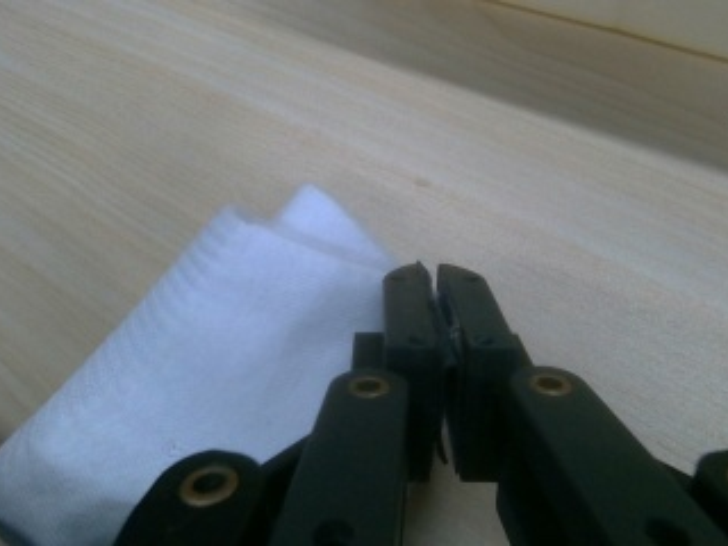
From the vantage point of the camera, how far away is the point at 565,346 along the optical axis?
116mm

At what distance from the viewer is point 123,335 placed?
0.130m

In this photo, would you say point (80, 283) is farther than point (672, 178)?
Yes

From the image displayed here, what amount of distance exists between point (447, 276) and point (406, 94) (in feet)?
0.242

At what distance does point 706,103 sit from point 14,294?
211 millimetres

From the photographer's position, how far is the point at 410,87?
0.478ft

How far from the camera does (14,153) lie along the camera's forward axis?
0.182 meters

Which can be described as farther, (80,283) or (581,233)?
(80,283)

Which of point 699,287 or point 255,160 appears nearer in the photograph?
point 699,287

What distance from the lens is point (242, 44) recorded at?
16.7 cm

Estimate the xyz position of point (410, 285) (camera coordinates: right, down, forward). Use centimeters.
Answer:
(0.9, 0.2, 9.3)

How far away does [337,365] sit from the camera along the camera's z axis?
0.106 metres

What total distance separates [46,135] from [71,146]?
0.014 metres

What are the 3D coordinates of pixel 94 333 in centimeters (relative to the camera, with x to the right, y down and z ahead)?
(-8.2, 1.8, 15.3)

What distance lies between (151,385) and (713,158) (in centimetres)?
14.8

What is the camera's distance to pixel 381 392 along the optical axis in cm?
6.9

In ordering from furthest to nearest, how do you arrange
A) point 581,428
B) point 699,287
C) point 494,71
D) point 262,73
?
point 262,73, point 494,71, point 699,287, point 581,428

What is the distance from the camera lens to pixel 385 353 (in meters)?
0.075

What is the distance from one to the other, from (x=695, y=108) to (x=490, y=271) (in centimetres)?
6.7

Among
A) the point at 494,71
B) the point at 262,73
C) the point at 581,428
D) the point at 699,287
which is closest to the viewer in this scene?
the point at 581,428

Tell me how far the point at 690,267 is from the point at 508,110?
0.202 ft

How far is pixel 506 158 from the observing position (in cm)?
13.2

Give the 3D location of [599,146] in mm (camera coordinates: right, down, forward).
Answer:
(61, -33, 126)
